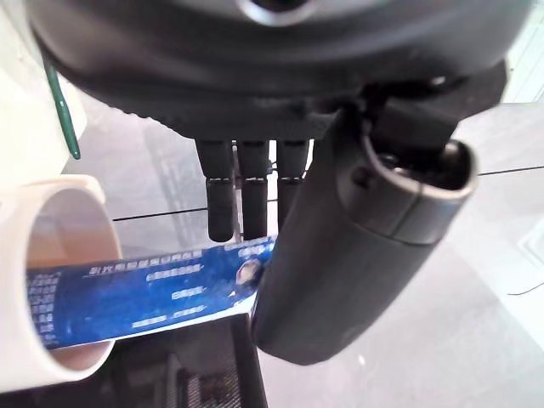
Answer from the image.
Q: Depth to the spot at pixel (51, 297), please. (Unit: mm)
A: Roughly 106 mm.
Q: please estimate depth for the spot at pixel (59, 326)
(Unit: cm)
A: Roughly 10.4 cm.
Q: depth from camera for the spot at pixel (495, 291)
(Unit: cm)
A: Roughly 68.2 cm.
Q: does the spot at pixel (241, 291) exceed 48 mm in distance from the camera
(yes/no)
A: Yes.
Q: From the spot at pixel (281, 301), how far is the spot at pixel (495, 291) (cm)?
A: Roughly 86.1 cm.
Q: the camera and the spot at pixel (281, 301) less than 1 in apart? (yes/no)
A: No.
